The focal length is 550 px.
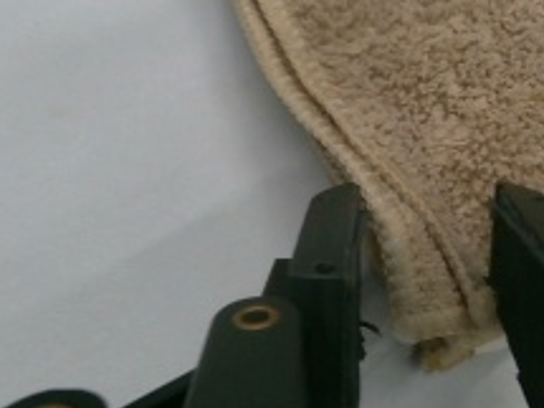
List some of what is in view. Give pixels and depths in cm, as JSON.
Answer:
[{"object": "towel", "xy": [542, 59], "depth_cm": 12.0}]

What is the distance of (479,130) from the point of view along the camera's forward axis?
4.34 inches

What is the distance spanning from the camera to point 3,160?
0.433 feet

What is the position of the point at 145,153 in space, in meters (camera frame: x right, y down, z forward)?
(-0.028, -0.012, 0.133)

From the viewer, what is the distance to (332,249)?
77 mm

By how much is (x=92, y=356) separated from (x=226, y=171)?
0.156 ft

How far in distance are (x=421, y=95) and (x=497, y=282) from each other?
47mm

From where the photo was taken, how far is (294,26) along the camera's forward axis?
4.57 inches

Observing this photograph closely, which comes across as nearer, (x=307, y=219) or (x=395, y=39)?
(x=307, y=219)

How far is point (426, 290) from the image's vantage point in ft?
0.30

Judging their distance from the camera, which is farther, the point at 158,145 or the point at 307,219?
the point at 158,145

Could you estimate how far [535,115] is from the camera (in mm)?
112

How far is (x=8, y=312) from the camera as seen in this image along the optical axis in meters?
0.12

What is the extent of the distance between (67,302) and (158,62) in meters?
0.06

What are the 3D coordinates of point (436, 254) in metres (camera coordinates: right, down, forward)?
(0.029, 0.009, 0.093)

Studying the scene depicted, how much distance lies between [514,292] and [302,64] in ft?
0.20

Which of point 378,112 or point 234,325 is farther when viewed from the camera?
point 378,112

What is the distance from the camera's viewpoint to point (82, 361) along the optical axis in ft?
0.38
